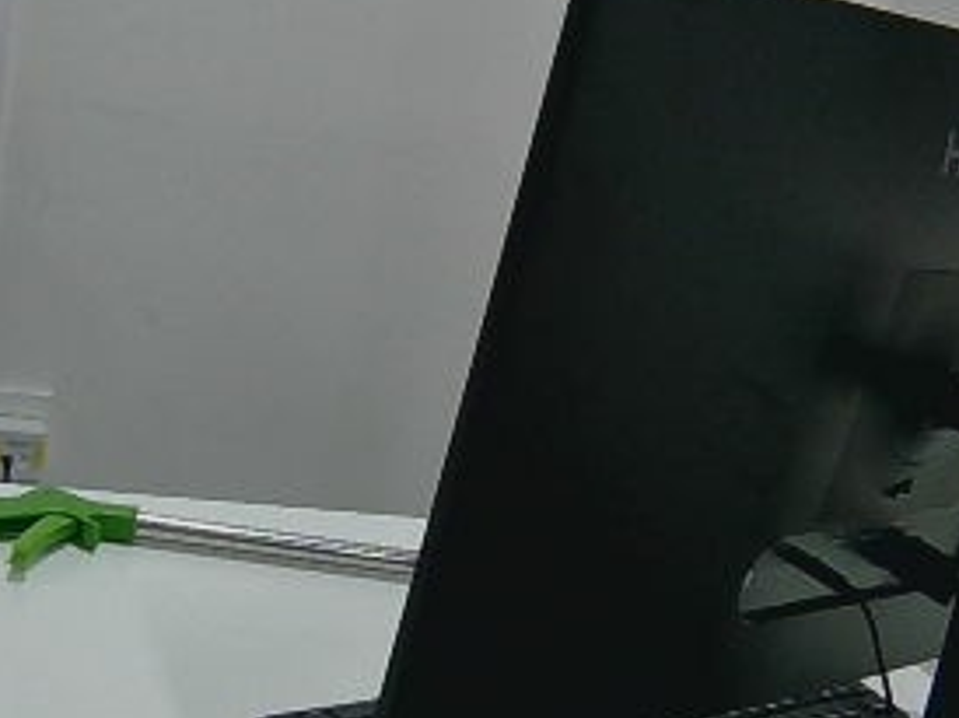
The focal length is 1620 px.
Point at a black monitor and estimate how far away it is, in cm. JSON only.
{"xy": [803, 215], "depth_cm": 62.9}
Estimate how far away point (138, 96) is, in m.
2.301
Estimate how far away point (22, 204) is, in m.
2.298
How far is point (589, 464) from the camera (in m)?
0.613
